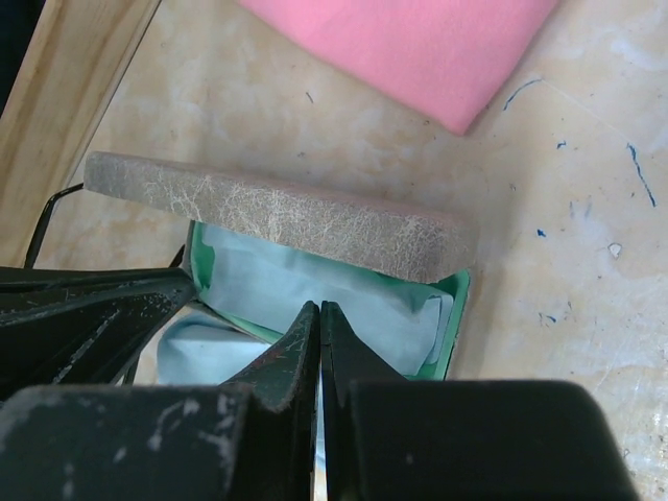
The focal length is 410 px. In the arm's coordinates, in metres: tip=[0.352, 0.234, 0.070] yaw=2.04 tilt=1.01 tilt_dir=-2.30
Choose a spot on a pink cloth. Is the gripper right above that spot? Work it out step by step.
Pink cloth: pixel (439, 56)
Where the gripper would land: (377, 300)
Offset right in the picture: about 0.034 m
Offset up in the picture: about 0.100 m
Picture right, in the arm's axes = (cos(yaw), sin(yaw)) = (cos(2.04), sin(2.04)) = (-0.452, 0.892)
Picture up, in the arm's axes = (-sin(yaw), cos(yaw)) = (-0.892, -0.452)
Move = offset right * picture right + offset up * picture up = 0.034 * (-0.452, 0.892) + 0.100 * (-0.892, -0.452) = (-0.105, -0.015) m
New position = tip + move = (0.352, 0.234) + (-0.105, -0.015) = (0.247, 0.219) m
Length of the move = sqrt((-0.105)^2 + (-0.015)^2) = 0.106 m
Lined up (within 0.02 m)? 0.106 >= 0.02, so no
